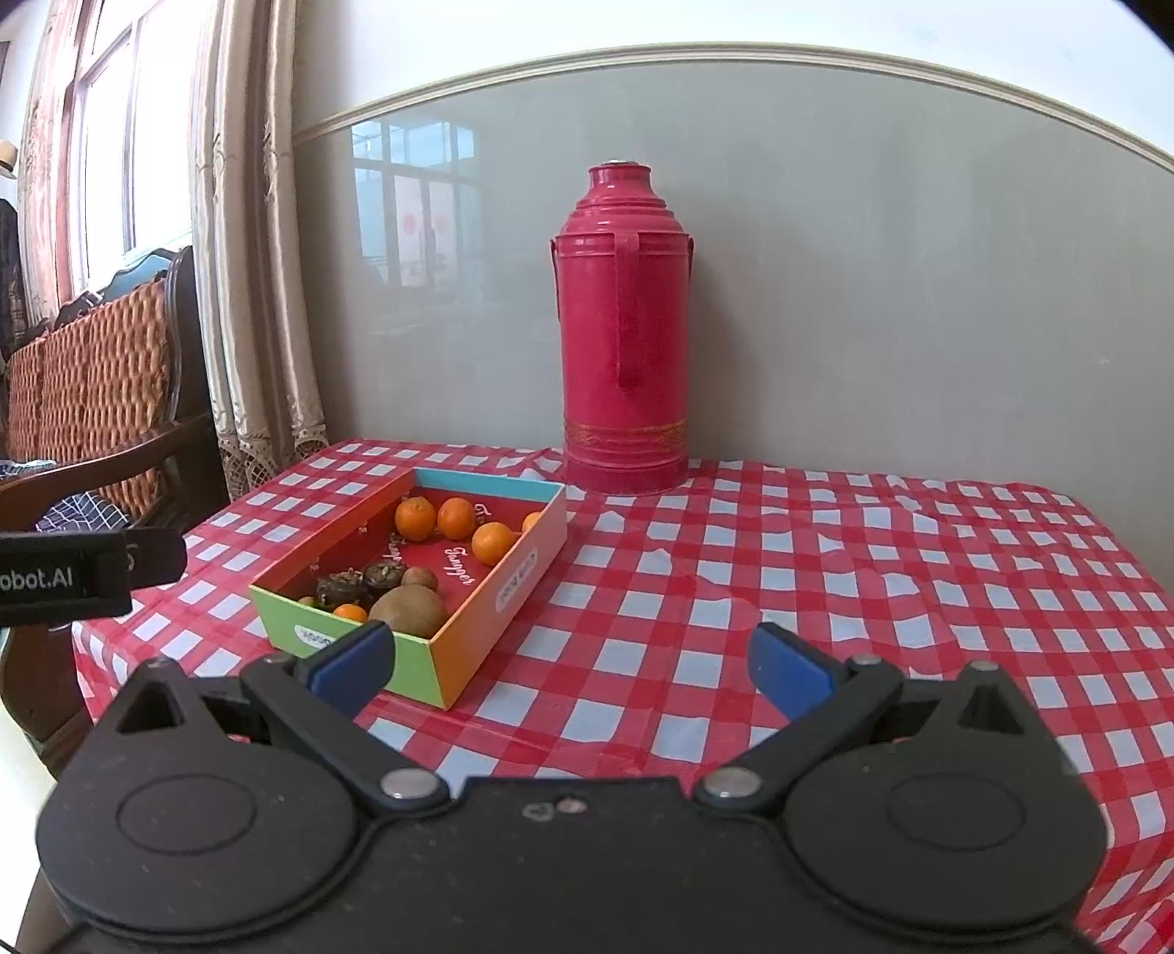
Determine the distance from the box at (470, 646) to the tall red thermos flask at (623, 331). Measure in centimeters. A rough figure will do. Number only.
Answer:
33
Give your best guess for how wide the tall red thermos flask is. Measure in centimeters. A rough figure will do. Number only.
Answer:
14
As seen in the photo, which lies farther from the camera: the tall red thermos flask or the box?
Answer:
tall red thermos flask
